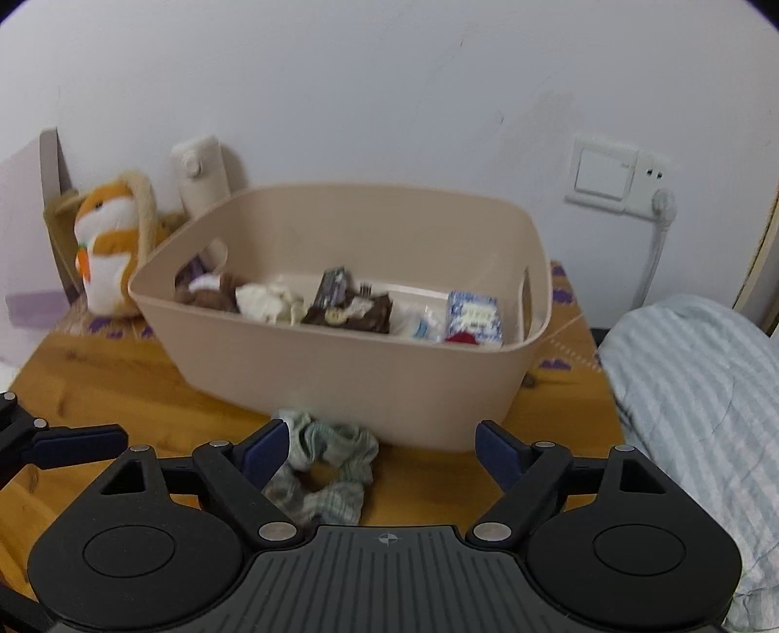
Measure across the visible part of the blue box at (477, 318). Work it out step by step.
True size ≈ 4.9 cm
Edge pixels: (446, 316), (500, 320)
Size in pixels = √((500 − 446)² + (320 − 316)²) = 54 px
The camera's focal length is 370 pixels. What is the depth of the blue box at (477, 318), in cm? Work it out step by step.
Distance = focal length × true size / size in pixels = 370 × 4.9 / 54 = 33.6 cm
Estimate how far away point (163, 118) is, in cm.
35.6
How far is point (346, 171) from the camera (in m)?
0.405
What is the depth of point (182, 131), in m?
0.371
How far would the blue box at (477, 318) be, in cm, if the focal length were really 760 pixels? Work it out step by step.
Distance = focal length × true size / size in pixels = 760 × 4.9 / 54 = 69.0 cm
